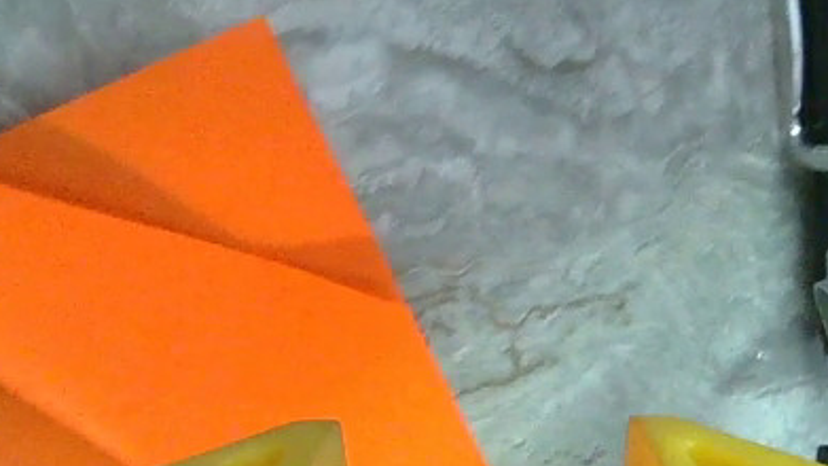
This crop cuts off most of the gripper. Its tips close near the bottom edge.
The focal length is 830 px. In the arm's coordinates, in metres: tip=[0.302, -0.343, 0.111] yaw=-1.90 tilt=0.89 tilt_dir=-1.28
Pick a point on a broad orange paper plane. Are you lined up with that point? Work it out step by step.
Broad orange paper plane: at (164, 320)
Where the gripper would land if lowered vertically: (149, 346)
Gap right in the picture ≈ 0.002 m
Gap up in the picture ≈ 0.005 m
Picture right, in the arm's axes = (cos(yaw), sin(yaw)) = (cos(-1.90), sin(-1.90)) = (-0.323, -0.946)
Picture up, in the arm's axes = (-sin(yaw), cos(yaw)) = (0.946, -0.323)
Move = gap right × picture right + gap up × picture up = 0.002 × (-0.323, -0.946) + 0.005 × (0.946, -0.323) = (0.004, -0.004) m
Target = tip + move = (0.302, -0.343) + (0.004, -0.004) = (0.306, -0.347) m
Distance to move = √(0.004² + (-0.004)²) = 0.006 m
Lined up (within 0.02 m)? 0.006 < 0.02, so yes
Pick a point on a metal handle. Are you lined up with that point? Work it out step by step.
Metal handle: at (795, 34)
Where the gripper would land if lowered vertically: (149, 346)
Gap right in the picture ≈ 0.262 m
Gap up in the picture ≈ 0.087 m
Picture right, in the arm's axes = (cos(yaw), sin(yaw)) = (cos(-1.90), sin(-1.90)) = (-0.323, -0.946)
Picture up, in the arm's axes = (-sin(yaw), cos(yaw)) = (0.946, -0.323)
Move = gap right × picture right + gap up × picture up = 0.262 × (-0.323, -0.946) + 0.087 × (0.946, -0.323) = (-0.002, -0.276) m
Target = tip + move = (0.302, -0.343) + (-0.002, -0.276) = (0.300, -0.619) m
Distance to move = √((-0.002)² + (-0.276)²) = 0.276 m
Lined up (within 0.02 m)? 0.276 ≥ 0.02, so no
